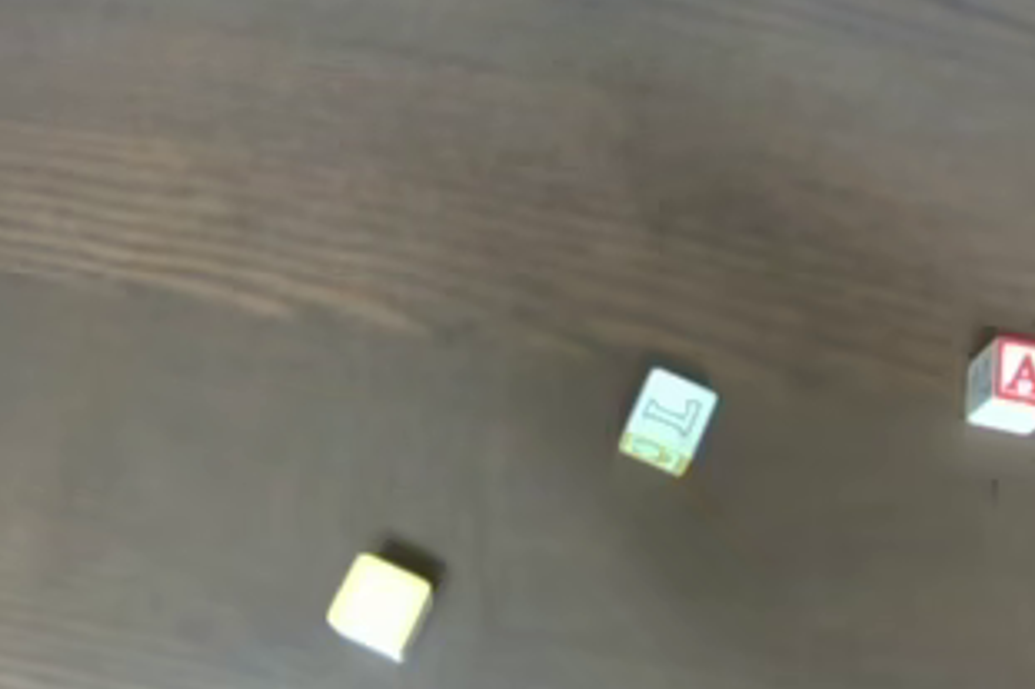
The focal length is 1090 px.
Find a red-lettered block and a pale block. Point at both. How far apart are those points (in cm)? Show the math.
Red-lettered block: at (1013, 374), depth ≈ 46.1 cm
Pale block: at (377, 607), depth ≈ 41.4 cm
Offset across the image ≈ 27.9 cm
Depth offset = 46.1 − 41.4 = 4.7 cm
Distance = √(offset across the image² + depth offset²) = √(27.9² + 4.7²) = 28.3 cm
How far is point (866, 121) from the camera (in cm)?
53.4
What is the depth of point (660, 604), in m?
0.452
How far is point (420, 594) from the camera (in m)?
0.416
